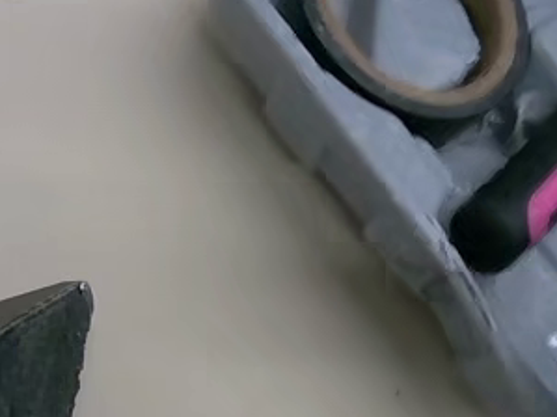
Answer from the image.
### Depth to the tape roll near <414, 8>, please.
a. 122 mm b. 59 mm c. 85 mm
a

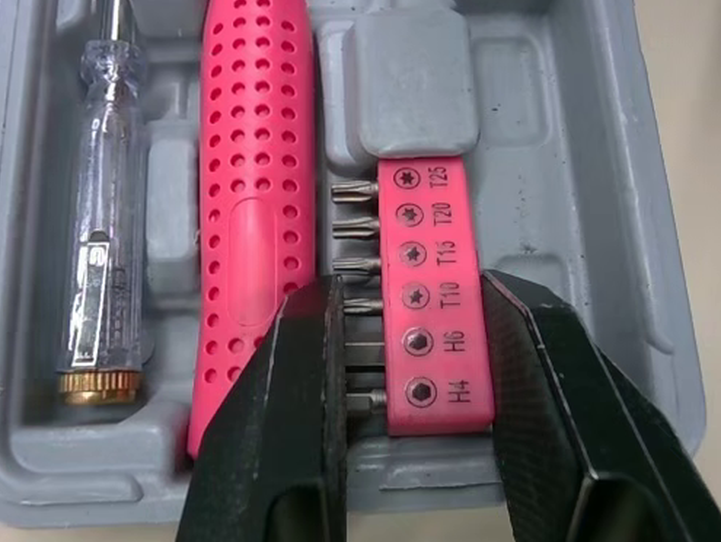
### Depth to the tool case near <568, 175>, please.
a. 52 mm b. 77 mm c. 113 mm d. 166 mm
c

